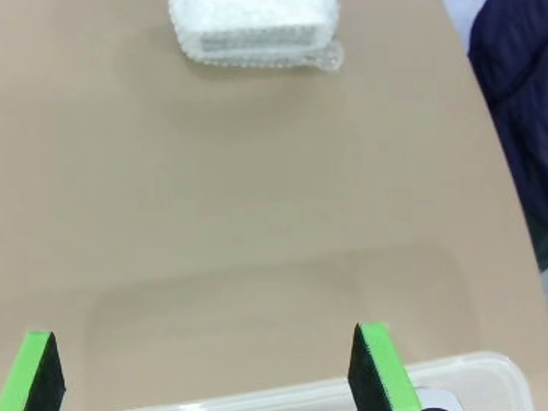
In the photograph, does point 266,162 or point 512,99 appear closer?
point 266,162

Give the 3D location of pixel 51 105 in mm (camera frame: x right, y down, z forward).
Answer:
(-223, -101, 515)

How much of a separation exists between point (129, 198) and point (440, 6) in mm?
408

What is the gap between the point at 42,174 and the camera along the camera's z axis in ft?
1.603

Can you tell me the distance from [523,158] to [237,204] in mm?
397

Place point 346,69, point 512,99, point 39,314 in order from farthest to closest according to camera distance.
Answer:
point 512,99 → point 346,69 → point 39,314

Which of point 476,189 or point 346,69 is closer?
point 476,189

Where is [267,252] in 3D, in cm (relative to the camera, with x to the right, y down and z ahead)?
(-0.5, 4.1, 47.7)

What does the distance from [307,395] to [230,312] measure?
0.430ft

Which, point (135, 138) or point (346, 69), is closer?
point (135, 138)

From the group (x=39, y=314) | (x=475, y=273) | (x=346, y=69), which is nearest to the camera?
(x=39, y=314)

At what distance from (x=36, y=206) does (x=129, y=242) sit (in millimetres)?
99

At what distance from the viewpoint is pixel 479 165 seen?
1.702 ft

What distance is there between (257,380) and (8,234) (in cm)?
26.2

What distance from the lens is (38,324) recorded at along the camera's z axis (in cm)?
44.0

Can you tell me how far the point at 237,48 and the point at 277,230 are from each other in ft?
0.579

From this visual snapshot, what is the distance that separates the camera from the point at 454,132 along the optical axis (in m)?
0.529

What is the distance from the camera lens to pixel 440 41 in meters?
0.568

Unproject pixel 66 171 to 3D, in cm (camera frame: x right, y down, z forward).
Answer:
(-19.5, -3.2, 49.1)

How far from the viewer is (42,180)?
48.6cm

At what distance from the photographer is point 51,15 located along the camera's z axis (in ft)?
1.815

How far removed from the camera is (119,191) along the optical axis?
488 mm

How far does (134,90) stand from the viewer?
0.524 meters
